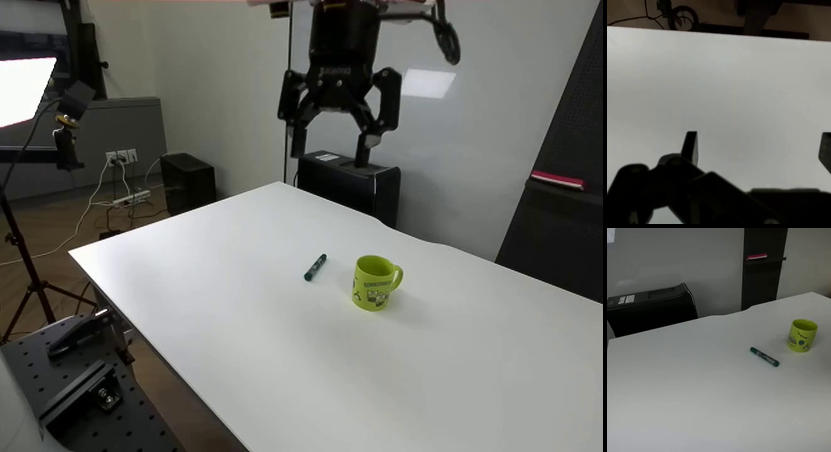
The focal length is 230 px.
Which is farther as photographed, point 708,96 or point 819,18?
point 819,18

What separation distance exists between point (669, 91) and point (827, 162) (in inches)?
17.68

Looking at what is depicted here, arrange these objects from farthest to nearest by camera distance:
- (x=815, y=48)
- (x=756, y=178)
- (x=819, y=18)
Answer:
(x=819, y=18)
(x=756, y=178)
(x=815, y=48)

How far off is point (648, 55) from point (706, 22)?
2.746 feet

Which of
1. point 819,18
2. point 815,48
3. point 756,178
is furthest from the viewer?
point 819,18

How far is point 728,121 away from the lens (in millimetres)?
550

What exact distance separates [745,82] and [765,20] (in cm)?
43.9

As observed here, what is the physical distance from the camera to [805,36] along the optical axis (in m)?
1.186

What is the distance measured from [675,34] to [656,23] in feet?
2.828

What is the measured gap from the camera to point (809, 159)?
1.801 feet

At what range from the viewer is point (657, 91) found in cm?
55.1

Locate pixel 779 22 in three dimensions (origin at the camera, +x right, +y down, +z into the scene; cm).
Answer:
(33.0, -48.9, 125.2)

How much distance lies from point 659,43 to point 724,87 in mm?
182

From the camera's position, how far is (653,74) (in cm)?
54.7

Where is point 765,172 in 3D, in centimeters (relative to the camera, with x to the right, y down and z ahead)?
(11.3, 14.8, 55.8)

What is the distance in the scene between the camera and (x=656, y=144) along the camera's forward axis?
22.29 inches

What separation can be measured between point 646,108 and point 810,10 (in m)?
1.095

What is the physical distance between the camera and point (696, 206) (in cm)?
9.6

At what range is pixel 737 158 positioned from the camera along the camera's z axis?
0.558m

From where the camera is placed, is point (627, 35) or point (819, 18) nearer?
point (627, 35)

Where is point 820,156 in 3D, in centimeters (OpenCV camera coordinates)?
(7.2, 3.1, 16.2)

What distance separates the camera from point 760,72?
0.531 metres

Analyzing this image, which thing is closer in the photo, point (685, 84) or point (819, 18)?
point (685, 84)
